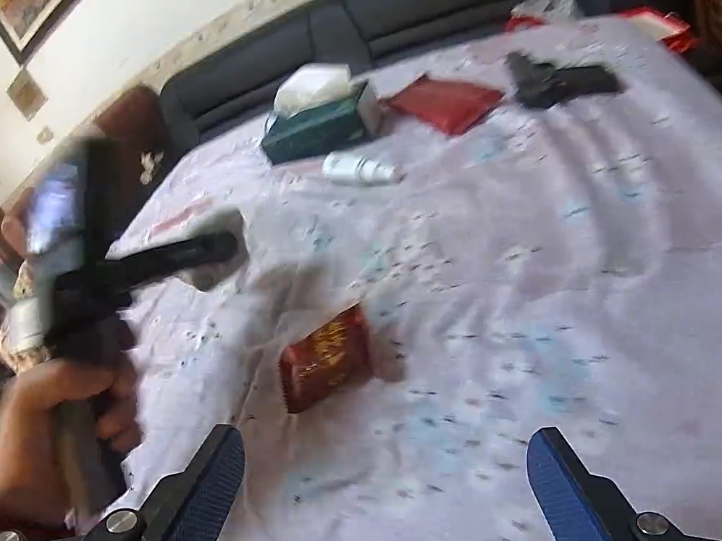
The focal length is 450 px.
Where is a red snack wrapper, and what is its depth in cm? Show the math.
Pixel: (328, 359)
Opposite edges: (311, 333), (340, 389)
Size in the image = √((340 − 311)² + (389 − 333)²) = 63 px
True size ≈ 4.0 cm
Depth = focal length × true size ÷ size in the image = 450 × 4.0 ÷ 63 = 28.6 cm
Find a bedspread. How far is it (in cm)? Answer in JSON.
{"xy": [610, 283], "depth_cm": 24.6}
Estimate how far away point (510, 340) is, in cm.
25.4
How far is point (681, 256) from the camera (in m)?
0.23
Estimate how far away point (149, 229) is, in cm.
63.5
